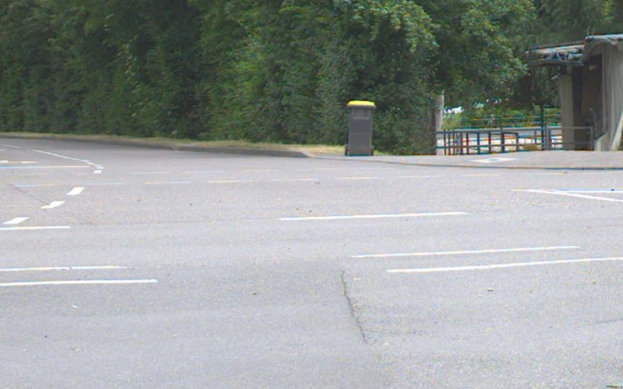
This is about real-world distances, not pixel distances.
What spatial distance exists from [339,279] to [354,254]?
1.72 m

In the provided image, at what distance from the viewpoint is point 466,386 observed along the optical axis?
11.0m

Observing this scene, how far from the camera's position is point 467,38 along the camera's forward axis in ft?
163

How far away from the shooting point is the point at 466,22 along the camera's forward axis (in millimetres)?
49277

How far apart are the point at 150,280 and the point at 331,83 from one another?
36199mm

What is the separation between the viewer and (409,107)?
48072mm

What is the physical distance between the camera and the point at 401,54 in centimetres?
4806

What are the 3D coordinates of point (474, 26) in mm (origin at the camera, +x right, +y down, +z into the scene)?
(3133, -3207, 49702)

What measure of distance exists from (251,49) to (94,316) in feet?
184

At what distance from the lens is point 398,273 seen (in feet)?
51.2

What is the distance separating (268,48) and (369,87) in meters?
17.7

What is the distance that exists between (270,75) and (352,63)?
1397 centimetres

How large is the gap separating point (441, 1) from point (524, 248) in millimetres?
30883

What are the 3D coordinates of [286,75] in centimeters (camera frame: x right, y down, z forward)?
(-60, -278, 6118)

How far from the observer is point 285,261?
1646cm

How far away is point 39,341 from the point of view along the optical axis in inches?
503

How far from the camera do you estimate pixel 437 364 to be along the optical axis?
11775 mm

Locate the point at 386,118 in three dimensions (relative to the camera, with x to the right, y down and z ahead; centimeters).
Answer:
(125, -125, 4333)
